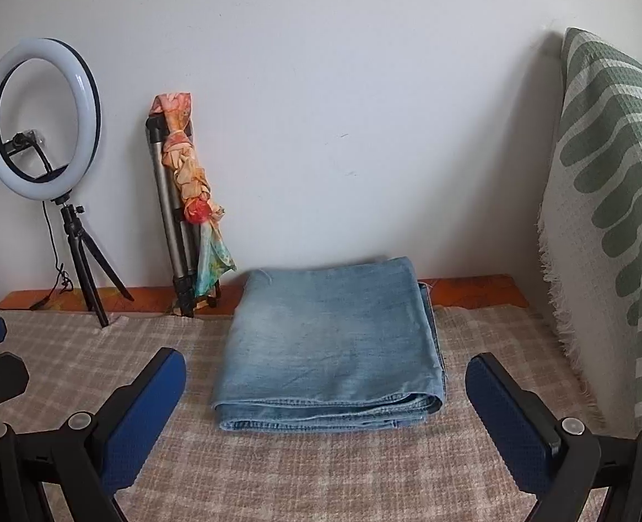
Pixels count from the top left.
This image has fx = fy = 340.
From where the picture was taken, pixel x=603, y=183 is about 0.301 m away.
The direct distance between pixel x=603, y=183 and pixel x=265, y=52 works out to 0.461 m.
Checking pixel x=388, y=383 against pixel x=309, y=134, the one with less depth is pixel x=388, y=383.
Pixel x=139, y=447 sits 0.070 m from the camera.
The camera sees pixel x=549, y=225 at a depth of 0.388 m.
